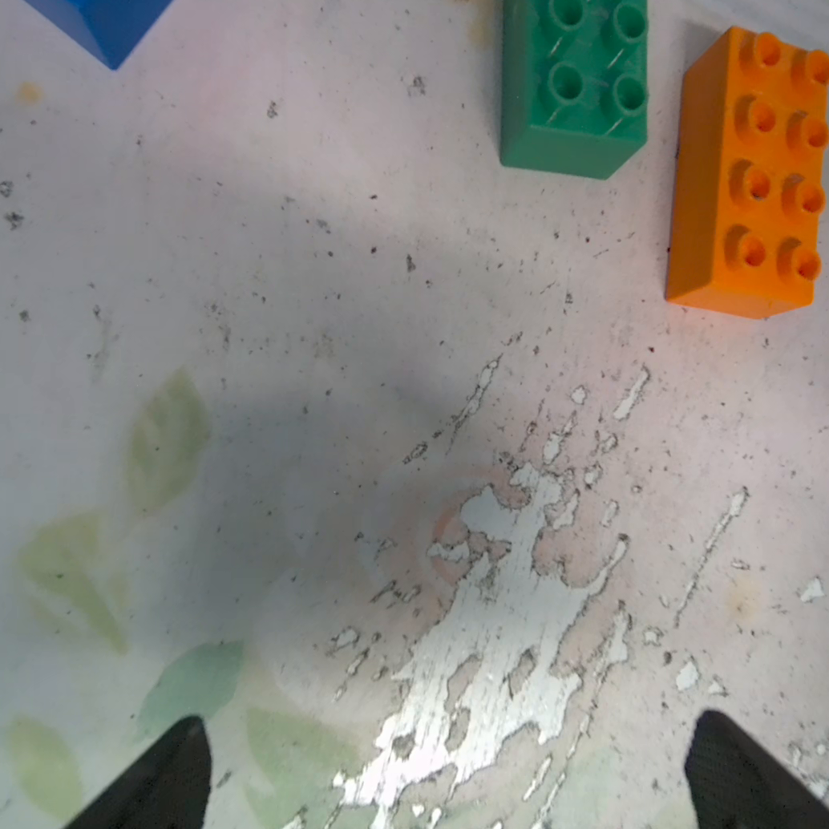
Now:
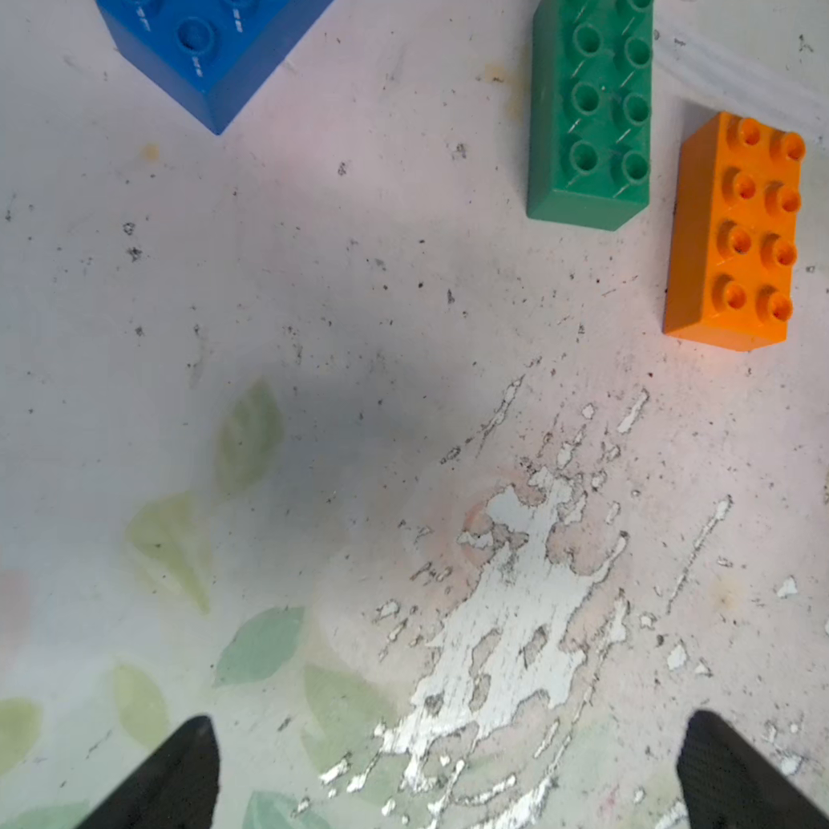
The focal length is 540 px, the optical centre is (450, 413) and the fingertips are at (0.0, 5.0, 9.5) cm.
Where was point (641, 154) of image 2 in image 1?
[637, 79]
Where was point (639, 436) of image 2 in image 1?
[639, 422]
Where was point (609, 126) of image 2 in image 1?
[597, 48]
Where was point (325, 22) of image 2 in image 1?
out of view
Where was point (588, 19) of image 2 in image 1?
out of view
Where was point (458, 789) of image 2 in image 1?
out of view
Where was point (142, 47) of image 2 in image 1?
out of view
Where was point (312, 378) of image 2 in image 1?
[243, 366]
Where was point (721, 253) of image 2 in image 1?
[735, 200]
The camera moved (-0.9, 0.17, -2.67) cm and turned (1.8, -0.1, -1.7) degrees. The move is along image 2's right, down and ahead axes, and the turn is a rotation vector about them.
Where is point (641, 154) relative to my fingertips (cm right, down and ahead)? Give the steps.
In image 1: (637, 79)
Lens distortion: small
Without the rotation = (637, 79) rotated by (-1.8, 0.1, 1.7) degrees = (644, 107)
Disparity in y = 107 - 154 = -47 px
Pixels from centre = 107 - 413 = -306 px
Depth = (focal length · move down - pixels from centre · move ahead) / disparity = (540 · 0.17 - (-306) · (-2.67)) / (-47) = (91.8 - 817.02) / (-47) = -725.22 / (-47) = 15.4 cm
Right of the camera ≈ 5.5 cm
Down from the camera ≈ -6.9 cm
Offset = (right, down, depth) - fingertips = (5.5, -6.9, 15.4) - (0.0, 5.0, 9.5) = (5.5, -11.9, 5.9) cm
If I closed now, would that point be between the fingertips? no
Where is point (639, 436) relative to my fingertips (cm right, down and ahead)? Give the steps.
In image 1: (639, 422)
Lens distortion: small
Without the rotation = (639, 422) rotated by (-1.8, 0.1, 1.7) degrees = (640, 445)
Disparity in y = 445 - 436 = 9 px, too small to triangulate
Depth by eye ≈ 17.9 cm
Right of the camera = (x - centre x) · depth / focal length = (639 - 450) · 17.9 / 540 = 6.3 cm
Down from the camera = (y - centre y) · depth / focal length = (436 - 413) · 17.9 / 540 = 0.8 cm
Offset = (right, down, depth) - fingertips = (6.3, 0.8, 17.9) - (0.0, 5.0, 9.5) = (6.3, -4.2, 8.4) cm
If I closed now, would that point be between the fingertips? no
